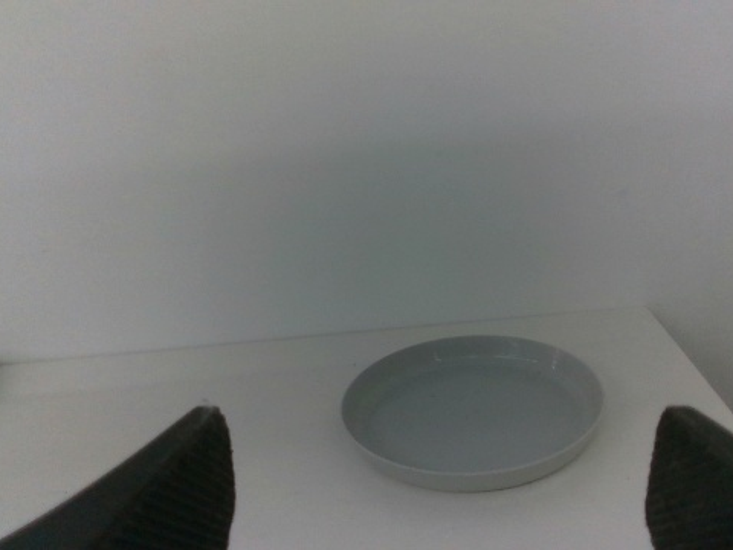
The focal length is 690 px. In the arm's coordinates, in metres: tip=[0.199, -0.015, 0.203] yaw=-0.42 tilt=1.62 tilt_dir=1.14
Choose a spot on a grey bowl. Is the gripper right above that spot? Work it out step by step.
Grey bowl: at (472, 408)
Going straight down, the gripper lands: below the image
Error right in the image ≈ 0.025 m
Error up in the image ≈ 0.355 m
Image right, in the arm's axes = (cos(yaw), sin(yaw)) = (cos(-0.42), sin(-0.42)) = (0.913, -0.408)
Image up, in the arm's axes = (-sin(yaw), cos(yaw)) = (0.408, 0.913)
Move = error right × image right + error up × image up = 0.025 × (0.913, -0.408) + 0.355 × (0.408, 0.913) = (0.168, 0.314) m
Target = tip + move = (0.199, -0.015) + (0.168, 0.314) = (0.367, 0.299) m
Distance to move = √(0.168² + 0.314²) = 0.356 m
Lined up (within 0.02 m)? 0.356 ≥ 0.02, so no
